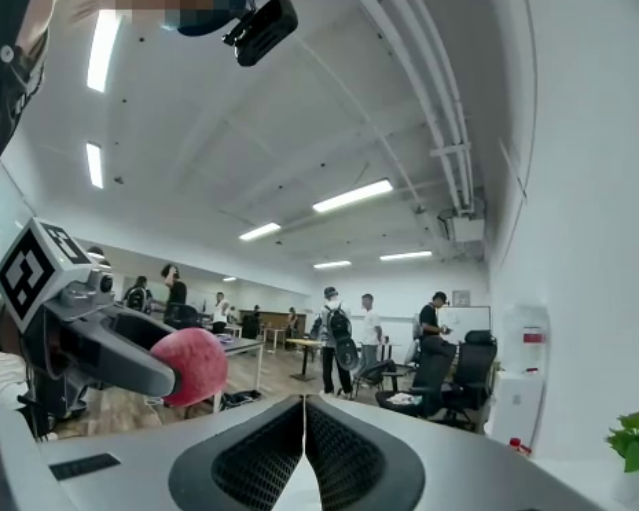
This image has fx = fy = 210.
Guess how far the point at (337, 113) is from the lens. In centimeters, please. approx. 253 cm
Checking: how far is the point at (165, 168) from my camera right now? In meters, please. approx. 3.44 m
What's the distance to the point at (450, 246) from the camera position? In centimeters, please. approx. 466 cm
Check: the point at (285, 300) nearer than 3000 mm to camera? no
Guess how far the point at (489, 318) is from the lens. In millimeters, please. approx. 3883 mm
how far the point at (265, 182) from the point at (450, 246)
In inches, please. approx. 174 in
